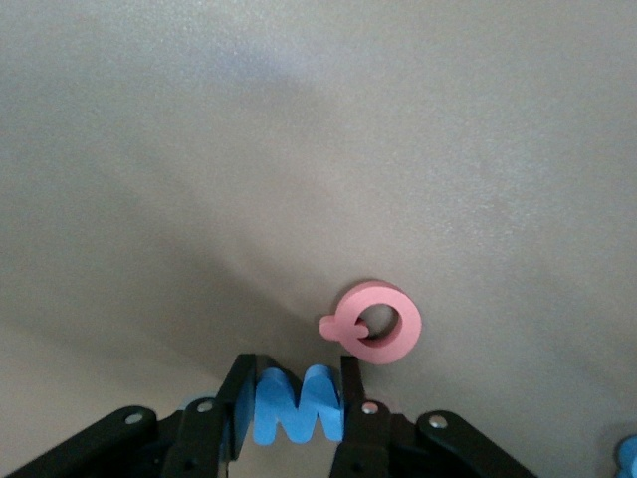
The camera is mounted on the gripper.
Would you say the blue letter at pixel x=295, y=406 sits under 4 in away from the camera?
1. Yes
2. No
2
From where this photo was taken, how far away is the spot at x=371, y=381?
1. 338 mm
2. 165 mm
2
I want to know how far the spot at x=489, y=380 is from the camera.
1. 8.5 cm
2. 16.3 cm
2
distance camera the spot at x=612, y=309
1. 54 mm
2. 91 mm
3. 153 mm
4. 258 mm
3
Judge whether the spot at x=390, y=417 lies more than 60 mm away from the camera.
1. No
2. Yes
2
